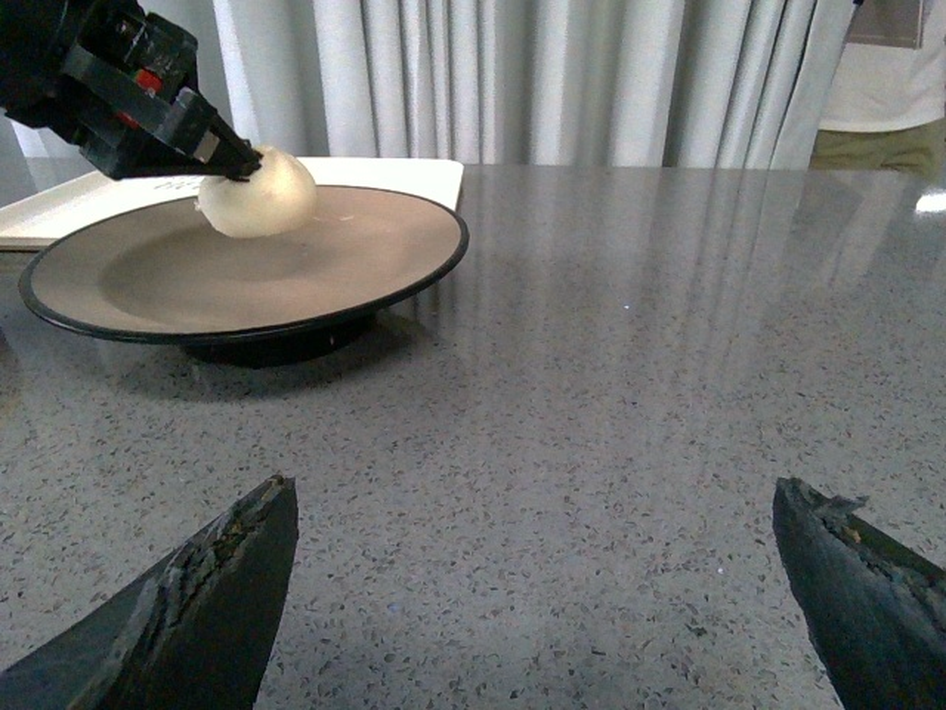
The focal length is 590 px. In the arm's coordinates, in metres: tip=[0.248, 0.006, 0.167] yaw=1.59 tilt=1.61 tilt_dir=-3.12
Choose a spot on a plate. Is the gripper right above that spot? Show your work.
Plate: at (223, 283)
Going straight down, the gripper lands: below the picture
Error right in the picture ≈ -0.166 m
Error up in the picture ≈ 0.264 m
Picture right, in the arm's axes = (cos(yaw), sin(yaw)) = (cos(1.59), sin(1.59)) = (-0.019, 1.000)
Picture up, in the arm's axes = (-sin(yaw), cos(yaw)) = (-1.000, -0.019)
Move = error right × picture right + error up × picture up = -0.166 × (-0.019, 1.000) + 0.264 × (-1.000, -0.019) = (-0.261, -0.171) m
Target = tip + move = (0.248, 0.006) + (-0.261, -0.171) = (-0.013, -0.165) m
Length of the move = √((-0.261)² + (-0.171)²) = 0.312 m
Lined up (within 0.02 m)? 0.312 ≥ 0.02, so no
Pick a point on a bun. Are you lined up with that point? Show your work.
Bun: at (259, 197)
Going straight down, the gripper lands: below the picture
Error right in the picture ≈ -0.135 m
Error up in the picture ≈ 0.267 m
Picture right, in the arm's axes = (cos(yaw), sin(yaw)) = (cos(1.59), sin(1.59)) = (-0.019, 1.000)
Picture up, in the arm's axes = (-sin(yaw), cos(yaw)) = (-1.000, -0.019)
Move = error right × picture right + error up × picture up = -0.135 × (-0.019, 1.000) + 0.267 × (-1.000, -0.019) = (-0.264, -0.140) m
Target = tip + move = (0.248, 0.006) + (-0.264, -0.140) = (-0.016, -0.134) m
Length of the move = √((-0.264)² + (-0.140)²) = 0.299 m
Lined up (within 0.02 m)? 0.299 ≥ 0.02, so no
